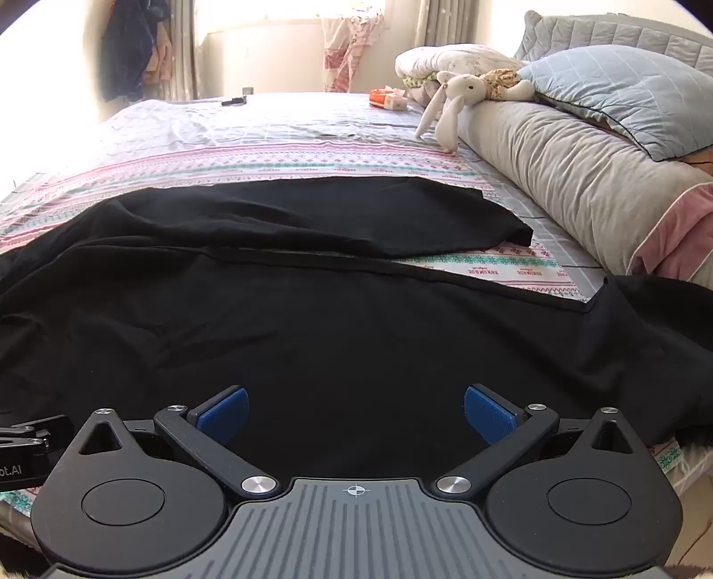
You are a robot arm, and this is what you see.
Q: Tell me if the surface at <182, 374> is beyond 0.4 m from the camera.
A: no
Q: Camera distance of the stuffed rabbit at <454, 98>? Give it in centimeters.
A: around 66.8 cm
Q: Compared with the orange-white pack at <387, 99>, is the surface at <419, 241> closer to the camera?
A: yes
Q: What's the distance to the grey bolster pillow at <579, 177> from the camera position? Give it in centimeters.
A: around 39.2 cm
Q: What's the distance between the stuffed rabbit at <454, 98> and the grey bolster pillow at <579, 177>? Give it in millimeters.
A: around 429 mm
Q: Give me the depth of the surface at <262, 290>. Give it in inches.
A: around 12.2 in
